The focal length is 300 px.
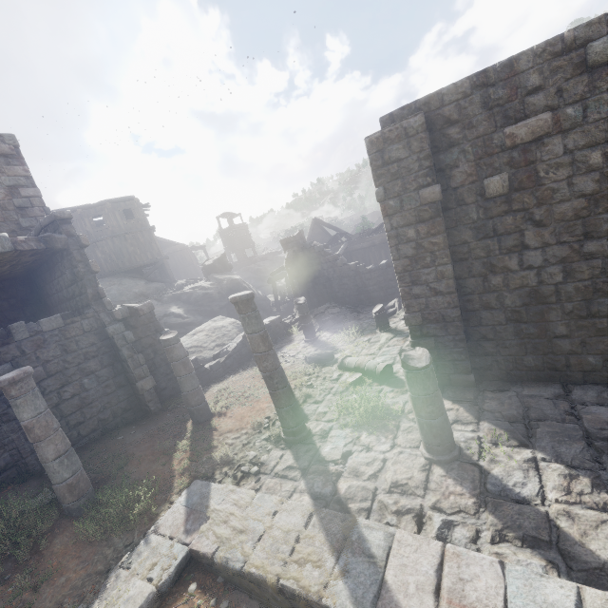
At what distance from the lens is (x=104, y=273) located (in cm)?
2509

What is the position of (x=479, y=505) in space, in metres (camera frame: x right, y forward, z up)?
(2.75, 4.77, -3.16)

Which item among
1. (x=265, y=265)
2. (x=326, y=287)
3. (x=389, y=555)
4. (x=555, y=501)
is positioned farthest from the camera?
(x=265, y=265)

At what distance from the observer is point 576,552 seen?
12.6 ft

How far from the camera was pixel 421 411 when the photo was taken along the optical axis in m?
5.64

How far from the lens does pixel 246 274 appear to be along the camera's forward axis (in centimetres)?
4325

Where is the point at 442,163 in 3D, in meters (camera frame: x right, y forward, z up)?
(3.04, 6.70, 3.09)

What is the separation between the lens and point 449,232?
23.1 ft

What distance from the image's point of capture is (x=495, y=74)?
5844 millimetres

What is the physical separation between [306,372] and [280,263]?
32.8 metres

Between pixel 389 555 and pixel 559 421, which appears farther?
pixel 559 421

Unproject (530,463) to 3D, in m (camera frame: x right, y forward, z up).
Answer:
(3.90, 5.23, -2.74)

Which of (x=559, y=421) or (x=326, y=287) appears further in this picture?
(x=326, y=287)

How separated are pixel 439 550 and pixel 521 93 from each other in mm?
7816

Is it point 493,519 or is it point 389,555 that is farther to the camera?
point 493,519

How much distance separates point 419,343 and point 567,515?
4262mm

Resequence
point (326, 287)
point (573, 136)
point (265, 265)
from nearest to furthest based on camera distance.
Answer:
1. point (573, 136)
2. point (326, 287)
3. point (265, 265)

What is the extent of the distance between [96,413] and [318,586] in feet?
28.2

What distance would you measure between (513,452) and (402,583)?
3.23 m

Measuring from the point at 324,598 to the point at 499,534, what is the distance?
2.58 m

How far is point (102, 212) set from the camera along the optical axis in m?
25.7

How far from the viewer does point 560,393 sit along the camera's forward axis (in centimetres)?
665

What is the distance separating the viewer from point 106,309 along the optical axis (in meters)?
10.1
